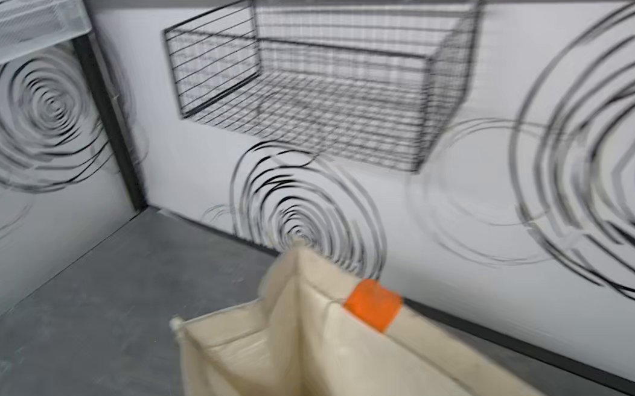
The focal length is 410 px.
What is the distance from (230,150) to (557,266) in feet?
1.702

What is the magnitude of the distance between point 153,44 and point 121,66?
0.122 meters

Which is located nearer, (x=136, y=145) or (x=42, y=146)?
(x=42, y=146)

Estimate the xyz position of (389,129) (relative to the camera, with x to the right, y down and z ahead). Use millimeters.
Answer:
(90, -82, 554)

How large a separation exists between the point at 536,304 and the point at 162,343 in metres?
0.522

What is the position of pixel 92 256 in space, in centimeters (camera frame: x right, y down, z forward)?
(-44.1, 10.6, 73.8)

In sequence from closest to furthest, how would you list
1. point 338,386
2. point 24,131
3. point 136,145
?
point 338,386 < point 24,131 < point 136,145

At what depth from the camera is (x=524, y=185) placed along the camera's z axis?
1.640 feet

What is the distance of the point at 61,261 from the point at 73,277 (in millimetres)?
119

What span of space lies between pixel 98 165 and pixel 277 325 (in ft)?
2.209

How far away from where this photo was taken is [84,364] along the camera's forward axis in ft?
1.785

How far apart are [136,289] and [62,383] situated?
7.01 inches

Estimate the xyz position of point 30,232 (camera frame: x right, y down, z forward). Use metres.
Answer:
(-0.551, 0.062, 0.716)

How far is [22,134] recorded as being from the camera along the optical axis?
0.681 metres

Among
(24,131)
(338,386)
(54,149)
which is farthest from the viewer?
(54,149)

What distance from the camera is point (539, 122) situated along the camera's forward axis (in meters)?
0.462

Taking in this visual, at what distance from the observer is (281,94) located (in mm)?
617

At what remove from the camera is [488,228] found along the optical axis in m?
0.545

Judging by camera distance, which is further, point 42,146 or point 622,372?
point 42,146

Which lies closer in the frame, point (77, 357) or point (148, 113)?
point (77, 357)

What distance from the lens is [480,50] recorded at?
45.5 cm

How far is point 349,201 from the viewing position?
2.108 ft

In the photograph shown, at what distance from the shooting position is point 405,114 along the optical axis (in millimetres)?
534
